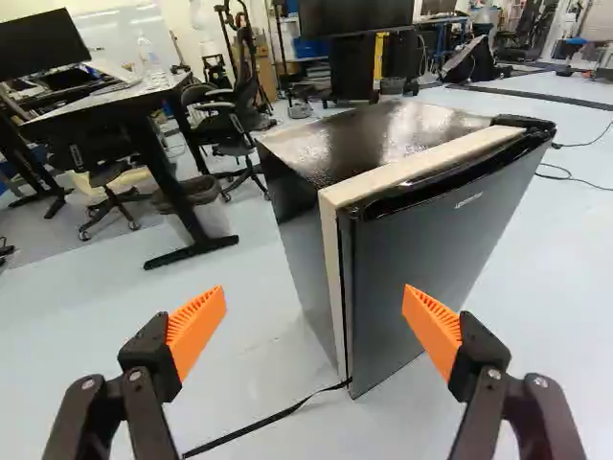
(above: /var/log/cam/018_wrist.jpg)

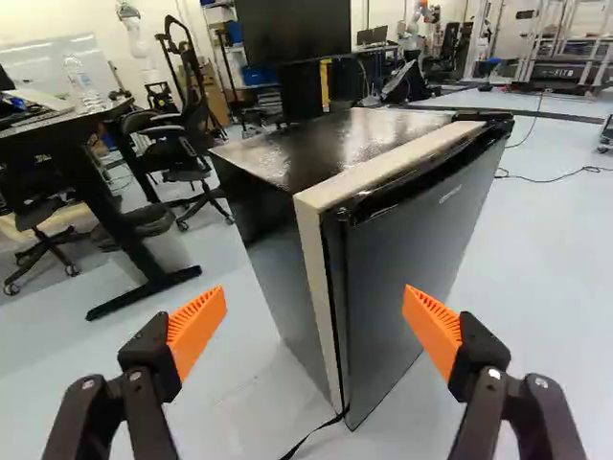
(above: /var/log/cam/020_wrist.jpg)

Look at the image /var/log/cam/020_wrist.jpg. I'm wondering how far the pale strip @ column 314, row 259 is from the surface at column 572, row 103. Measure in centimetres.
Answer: 584.9 cm
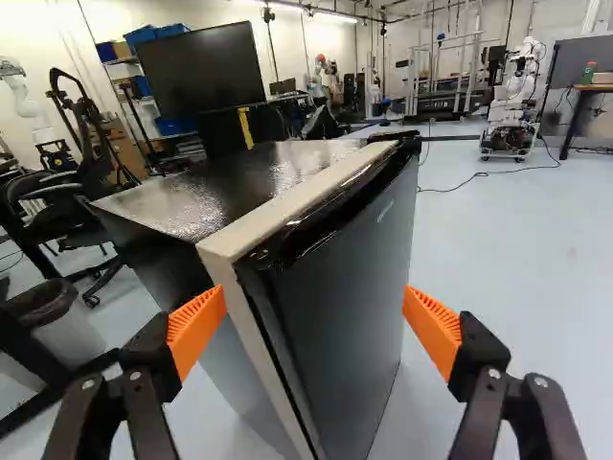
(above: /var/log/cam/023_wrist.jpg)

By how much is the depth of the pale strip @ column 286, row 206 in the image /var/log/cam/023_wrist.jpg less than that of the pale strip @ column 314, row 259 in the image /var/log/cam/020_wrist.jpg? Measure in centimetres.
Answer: 7.1 cm
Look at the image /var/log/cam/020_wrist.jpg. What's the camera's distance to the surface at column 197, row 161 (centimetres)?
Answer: 138.2 cm
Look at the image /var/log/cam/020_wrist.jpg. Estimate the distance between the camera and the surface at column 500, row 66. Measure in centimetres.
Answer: 549.3 cm
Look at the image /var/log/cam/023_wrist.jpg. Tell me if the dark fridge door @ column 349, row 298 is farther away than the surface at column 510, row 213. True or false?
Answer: False
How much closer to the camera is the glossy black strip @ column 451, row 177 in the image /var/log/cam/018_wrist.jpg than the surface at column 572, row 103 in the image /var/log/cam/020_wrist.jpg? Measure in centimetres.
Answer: 326.3 cm
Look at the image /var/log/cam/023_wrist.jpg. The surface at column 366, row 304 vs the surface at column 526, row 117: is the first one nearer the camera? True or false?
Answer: True
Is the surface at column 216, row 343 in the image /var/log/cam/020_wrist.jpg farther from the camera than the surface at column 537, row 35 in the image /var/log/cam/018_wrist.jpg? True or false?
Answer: False
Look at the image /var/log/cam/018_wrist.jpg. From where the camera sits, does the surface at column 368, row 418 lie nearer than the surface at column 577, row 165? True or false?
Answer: True
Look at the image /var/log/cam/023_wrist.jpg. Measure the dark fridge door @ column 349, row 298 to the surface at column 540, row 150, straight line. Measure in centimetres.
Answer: 398.8 cm
